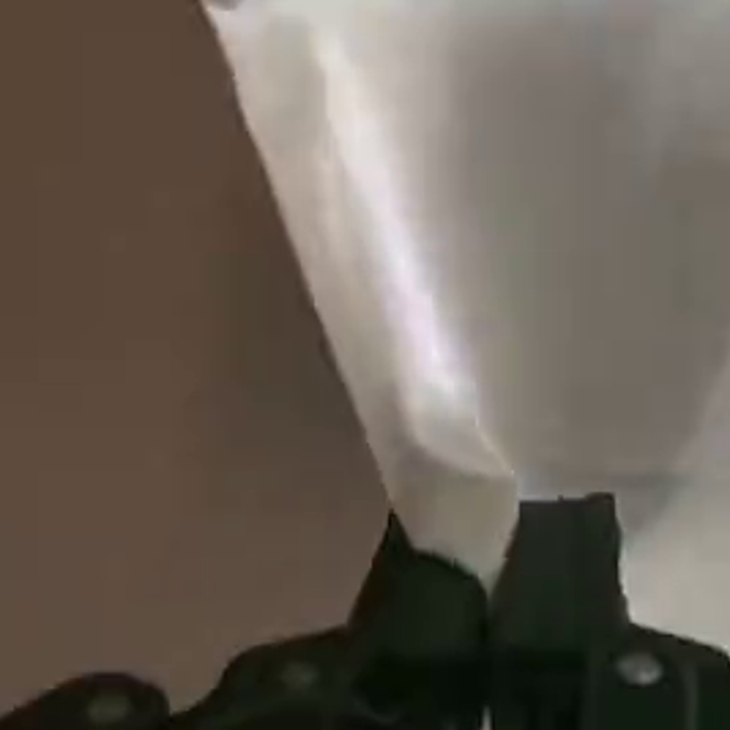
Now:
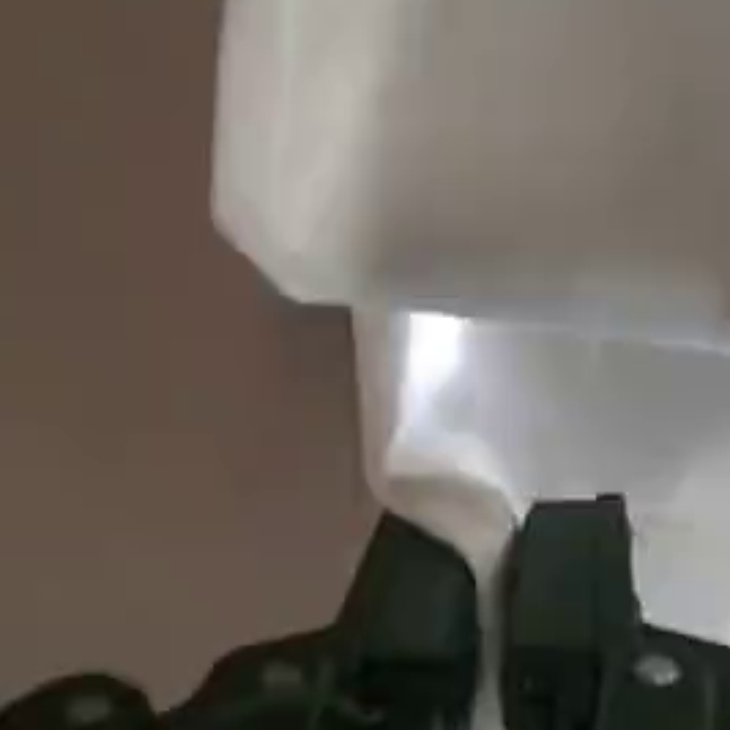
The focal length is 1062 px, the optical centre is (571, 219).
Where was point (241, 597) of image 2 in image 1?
[78, 410]
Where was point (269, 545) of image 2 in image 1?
[110, 334]
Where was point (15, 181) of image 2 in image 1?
out of view
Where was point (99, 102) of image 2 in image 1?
out of view
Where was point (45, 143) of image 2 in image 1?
out of view
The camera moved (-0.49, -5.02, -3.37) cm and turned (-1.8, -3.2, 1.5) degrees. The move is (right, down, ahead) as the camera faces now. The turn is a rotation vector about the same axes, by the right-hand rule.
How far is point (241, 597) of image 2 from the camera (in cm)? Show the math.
In image 1: (78, 410)
Lens distortion: small
Without the rotation = (78, 410) rotated by (1.8, 3.2, -1.5) degrees = (155, 383)
Shift in y = 383 − 597 = -214 px
Pixels from centre = 383 − 219 = 164 px
Depth = (focal length × move down − pixels from centre × move ahead) / shift = (1062 × (-5.02) − 164 × (-3.37)) / (-214) = (-5331.24 − (-552.68)) / (-214) = -4778.56 / (-214) = 22.3 cm
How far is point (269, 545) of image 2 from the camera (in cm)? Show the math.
In image 1: (110, 334)
Lens distortion: small
Without the rotation = (110, 334) rotated by (1.8, 3.2, -1.5) degrees = (183, 309)
Shift in y = 309 − 545 = -236 px
Pixels from centre = 309 − 219 = 90 px
Depth = (focal length × move down − pixels from centre × move ahead) / shift = (1062 × (-5.02) − 90 × (-3.37)) / (-236) = (-5331.24 − (-303.3)) / (-236) = -5027.94 / (-236) = 21.3 cm
